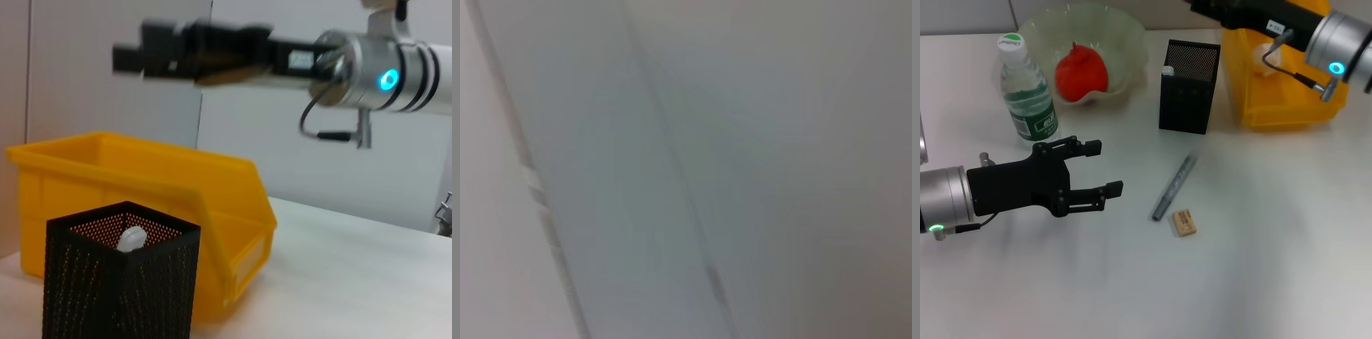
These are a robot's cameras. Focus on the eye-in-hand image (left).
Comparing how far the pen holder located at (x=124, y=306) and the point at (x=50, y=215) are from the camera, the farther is the point at (x=50, y=215).
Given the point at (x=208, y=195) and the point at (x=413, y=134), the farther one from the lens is the point at (x=413, y=134).
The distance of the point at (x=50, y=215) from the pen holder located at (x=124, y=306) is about 7 in.
